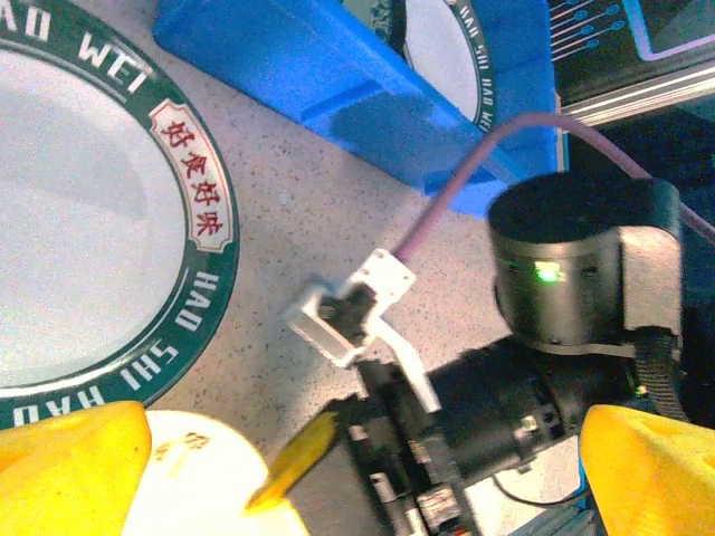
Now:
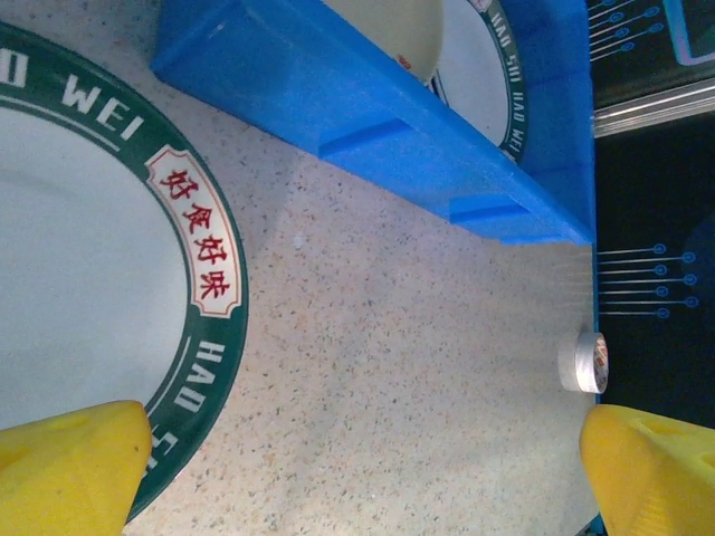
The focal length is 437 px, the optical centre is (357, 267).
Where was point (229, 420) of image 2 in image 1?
[223, 349]
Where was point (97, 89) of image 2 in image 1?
[107, 46]
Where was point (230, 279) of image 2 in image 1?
[223, 219]
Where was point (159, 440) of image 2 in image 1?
[162, 352]
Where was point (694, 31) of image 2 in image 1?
[652, 28]
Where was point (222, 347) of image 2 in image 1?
[216, 278]
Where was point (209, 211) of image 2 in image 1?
[204, 159]
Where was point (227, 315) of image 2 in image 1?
[220, 250]
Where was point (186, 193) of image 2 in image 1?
[183, 142]
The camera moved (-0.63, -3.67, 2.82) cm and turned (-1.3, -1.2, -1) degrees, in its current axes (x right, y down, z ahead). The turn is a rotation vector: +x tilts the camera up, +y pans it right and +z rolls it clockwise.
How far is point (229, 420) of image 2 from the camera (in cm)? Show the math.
Match in image 1: (223, 349)
Lens distortion: small
With the camera's turn undone = (223, 349) rotated by (1.3, 1.2, 1) degrees = (232, 336)
Parallax in y = 336 - 420 = -84 px
Pixels from centre = 336 - 267 = 69 px
Depth = (focal length * move down - pixels from centre * move ahead) / parallax = (437 * (-3.67) - 69 * 2.82) / (-84) = (-1603.79 - 194.58) / (-84) = -1798.37 / (-84) = 21.4 cm
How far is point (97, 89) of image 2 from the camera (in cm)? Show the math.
Match in image 1: (107, 46)
Lens distortion: small
With the camera's turn undone = (107, 46) rotated by (1.3, 1.2, 1) degrees = (120, 32)
Parallax in y = 32 - 89 = -57 px
Pixels from centre = 32 - 267 = -235 px
Depth = (focal length * move down - pixels from centre * move ahead) / parallax = (437 * (-3.67) - (-235) * 2.82) / (-57) = (-1603.79 - (-662.7)) / (-57) = -941.09 / (-57) = 16.5 cm
